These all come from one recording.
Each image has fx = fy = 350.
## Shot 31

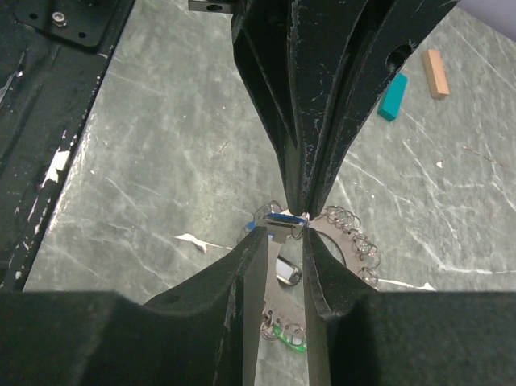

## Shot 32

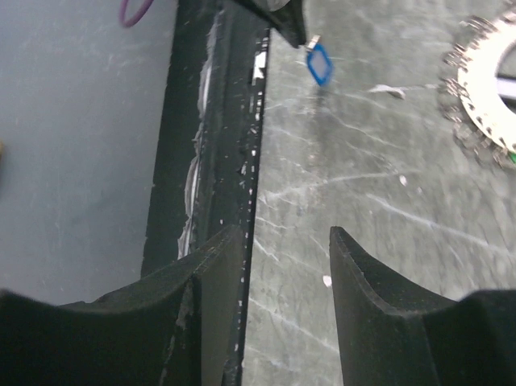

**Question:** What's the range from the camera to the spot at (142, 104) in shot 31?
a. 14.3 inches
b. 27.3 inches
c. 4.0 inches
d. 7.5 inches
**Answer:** a.

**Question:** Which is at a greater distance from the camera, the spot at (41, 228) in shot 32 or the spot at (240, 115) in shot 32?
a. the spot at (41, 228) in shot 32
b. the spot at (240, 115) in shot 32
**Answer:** a.

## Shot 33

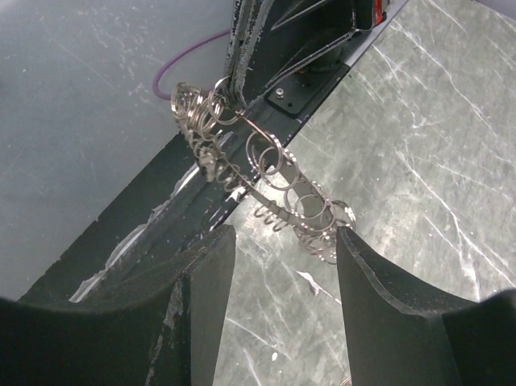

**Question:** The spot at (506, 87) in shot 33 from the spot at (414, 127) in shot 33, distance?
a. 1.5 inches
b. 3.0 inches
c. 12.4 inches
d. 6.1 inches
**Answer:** d.

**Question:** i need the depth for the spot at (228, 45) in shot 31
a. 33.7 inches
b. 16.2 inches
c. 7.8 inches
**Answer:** b.

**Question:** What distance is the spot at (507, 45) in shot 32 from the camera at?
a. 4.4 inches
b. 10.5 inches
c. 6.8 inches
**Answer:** b.

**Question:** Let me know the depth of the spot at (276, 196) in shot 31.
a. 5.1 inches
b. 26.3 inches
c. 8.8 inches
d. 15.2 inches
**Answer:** d.

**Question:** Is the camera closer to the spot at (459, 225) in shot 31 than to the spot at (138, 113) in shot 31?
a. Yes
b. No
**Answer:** b.

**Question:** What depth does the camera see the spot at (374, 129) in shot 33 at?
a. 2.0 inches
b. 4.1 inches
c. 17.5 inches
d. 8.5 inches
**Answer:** c.

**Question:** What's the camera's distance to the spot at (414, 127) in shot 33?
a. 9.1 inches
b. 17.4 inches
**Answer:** b.

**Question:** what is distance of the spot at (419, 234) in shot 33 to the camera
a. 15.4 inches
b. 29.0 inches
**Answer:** a.

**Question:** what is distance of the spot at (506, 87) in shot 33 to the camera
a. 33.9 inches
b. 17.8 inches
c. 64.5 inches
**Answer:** b.

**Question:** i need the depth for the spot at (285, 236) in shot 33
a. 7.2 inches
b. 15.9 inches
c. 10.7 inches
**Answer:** b.

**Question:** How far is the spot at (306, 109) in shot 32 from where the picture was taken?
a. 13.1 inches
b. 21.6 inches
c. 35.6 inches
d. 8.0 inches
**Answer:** a.

